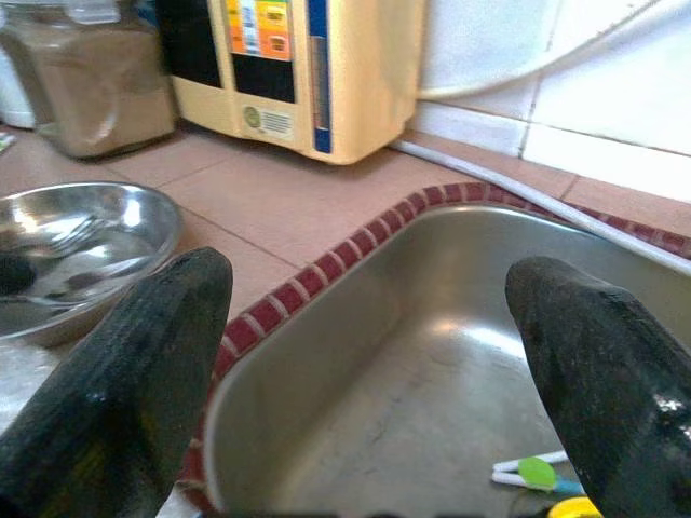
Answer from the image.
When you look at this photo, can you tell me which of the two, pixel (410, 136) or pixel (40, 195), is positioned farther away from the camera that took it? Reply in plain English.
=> Checking pixel (410, 136) against pixel (40, 195), the farther from the camera turns out to be pixel (410, 136).
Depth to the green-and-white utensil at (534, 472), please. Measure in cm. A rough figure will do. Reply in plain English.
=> The estimated depth of the green-and-white utensil at (534, 472) from the camera is 32 centimeters.
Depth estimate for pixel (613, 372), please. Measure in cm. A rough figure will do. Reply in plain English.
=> The estimated depth of pixel (613, 372) from the camera is 6 centimeters.
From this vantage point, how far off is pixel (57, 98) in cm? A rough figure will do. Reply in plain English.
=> In this image, the depth of pixel (57, 98) is roughly 37 centimeters.
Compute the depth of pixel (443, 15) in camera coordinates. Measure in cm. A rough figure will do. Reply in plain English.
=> The distance from the camera to pixel (443, 15) is 40 centimeters.
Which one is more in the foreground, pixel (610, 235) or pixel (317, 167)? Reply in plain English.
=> Measured from the camera, the closer of pixel (610, 235) and pixel (317, 167) is pixel (610, 235).
